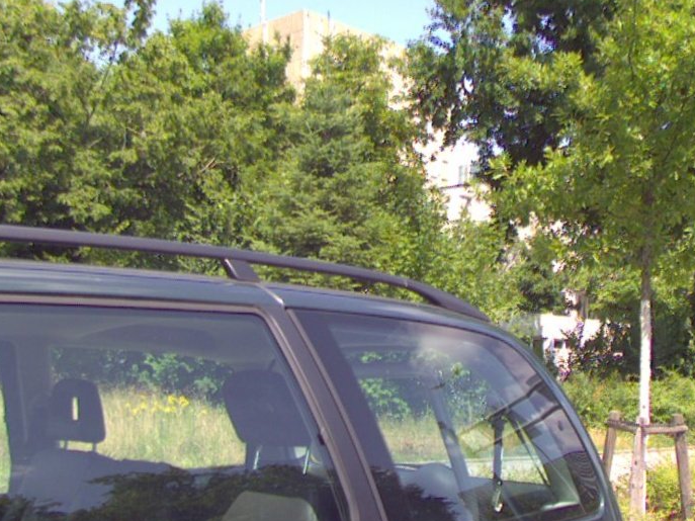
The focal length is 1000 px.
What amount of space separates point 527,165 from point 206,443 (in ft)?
22.7

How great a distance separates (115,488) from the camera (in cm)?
331

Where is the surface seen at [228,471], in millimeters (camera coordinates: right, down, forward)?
(-443, 749, 3616)

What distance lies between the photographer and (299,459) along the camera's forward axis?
3.72 m

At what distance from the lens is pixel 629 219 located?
8973 mm

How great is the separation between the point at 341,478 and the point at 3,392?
2.22 m

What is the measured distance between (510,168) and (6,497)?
6.40 m

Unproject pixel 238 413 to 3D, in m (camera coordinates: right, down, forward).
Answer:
(-0.21, 0.29, 1.92)

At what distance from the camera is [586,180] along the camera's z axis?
900 centimetres

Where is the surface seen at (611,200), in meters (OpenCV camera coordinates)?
(2.24, -0.47, 8.80)

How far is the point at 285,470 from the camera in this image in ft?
12.0

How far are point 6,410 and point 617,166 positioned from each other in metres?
7.95

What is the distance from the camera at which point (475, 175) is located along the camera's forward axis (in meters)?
9.31

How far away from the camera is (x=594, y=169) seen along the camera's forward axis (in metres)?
8.90

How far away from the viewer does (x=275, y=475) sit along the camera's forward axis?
147 inches

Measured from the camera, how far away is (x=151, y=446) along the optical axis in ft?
8.52
